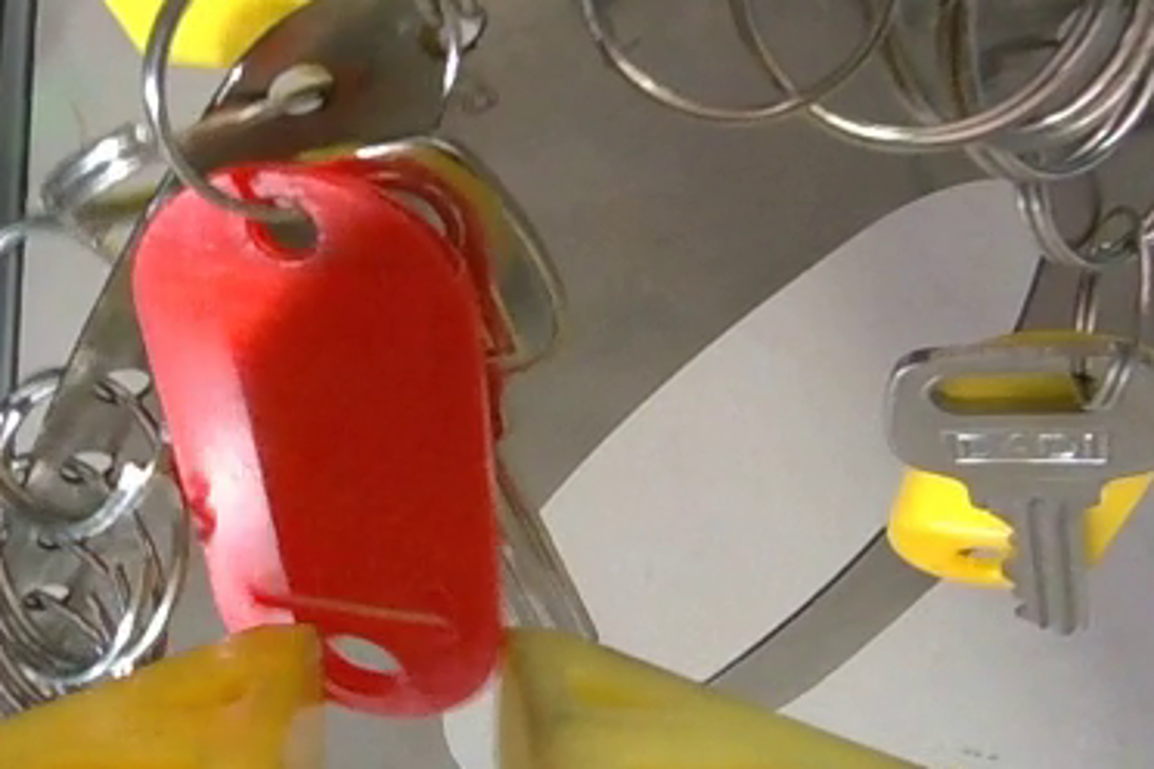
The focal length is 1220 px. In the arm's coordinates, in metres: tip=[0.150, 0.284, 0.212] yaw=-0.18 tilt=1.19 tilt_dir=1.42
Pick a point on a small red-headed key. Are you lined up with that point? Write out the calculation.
Small red-headed key: at (317, 370)
Going straight down, the gripper lands at: (414, 683)
Gap right in the image ≈ -0.003 m
Gap up in the image ≈ 0.007 m
Image right, in the arm's axes = (cos(yaw), sin(yaw)) = (cos(-0.18), sin(-0.18)) = (0.984, -0.179)
Image up, in the arm's axes = (-sin(yaw), cos(yaw)) = (0.179, 0.984)
Move = gap right * image right + gap up * image up = -0.003 * (0.984, -0.179) + 0.007 * (0.179, 0.984) = (-0.002, 0.007) m
Target = tip + move = (0.150, 0.284) + (-0.002, 0.007) = (0.148, 0.291) m
Length of the move = sqrt((-0.002)^2 + 0.007^2) = 0.007 m
Lined up (within 0.02 m)? 0.007 < 0.02, so yes
